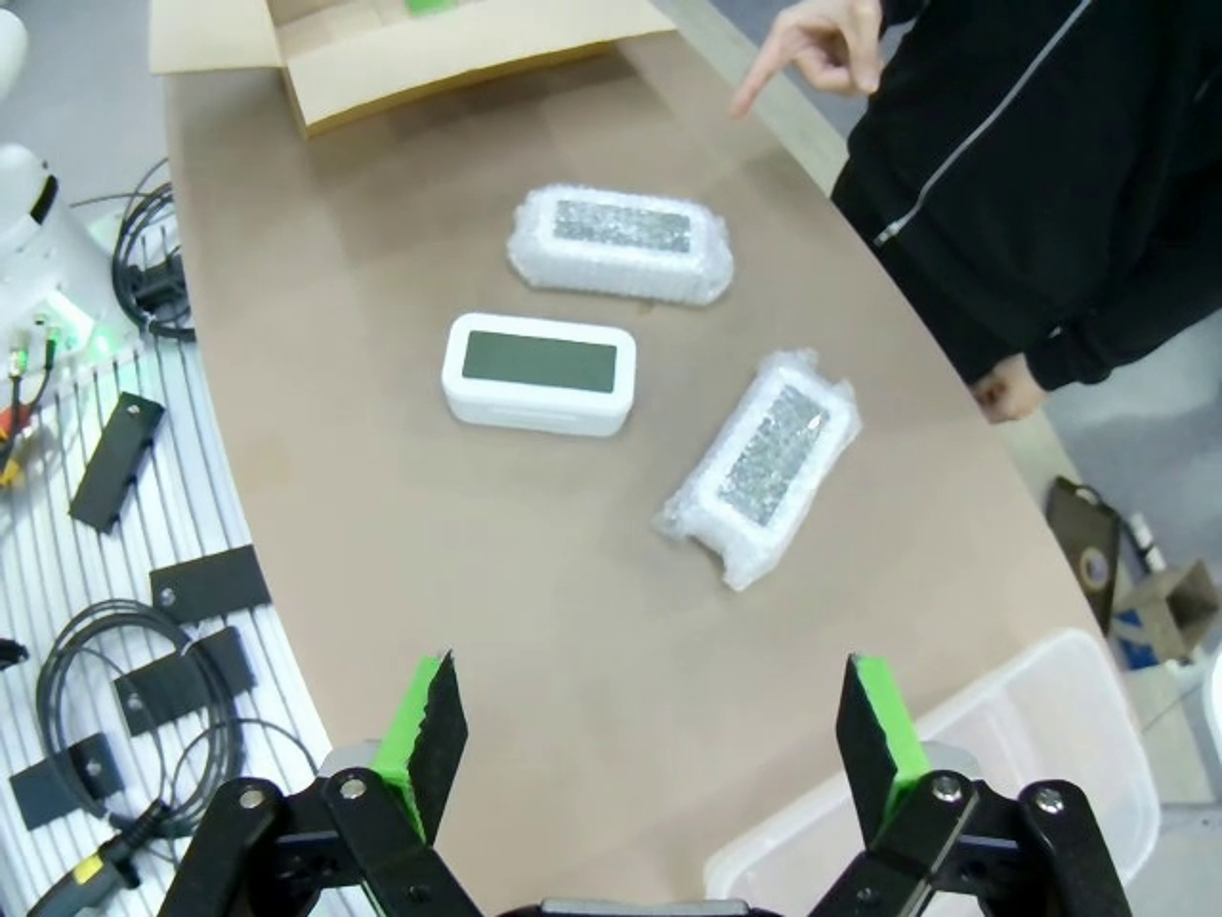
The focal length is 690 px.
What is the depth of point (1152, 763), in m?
1.348
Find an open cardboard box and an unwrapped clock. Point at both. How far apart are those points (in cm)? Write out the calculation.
Open cardboard box: at (421, 50), depth: about 50.5 cm
Unwrapped clock: at (541, 375), depth: about 48.2 cm
Offset in the image plane: about 31.7 cm
Depth offset = 50.5 - 48.2 = 2.3 cm
Total distance = sqrt(offset in the image plane^2 + depth offset^2) = sqrt(31.7^2 + 2.3^2) = 31.8 cm
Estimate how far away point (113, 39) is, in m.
1.783
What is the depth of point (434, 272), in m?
0.556
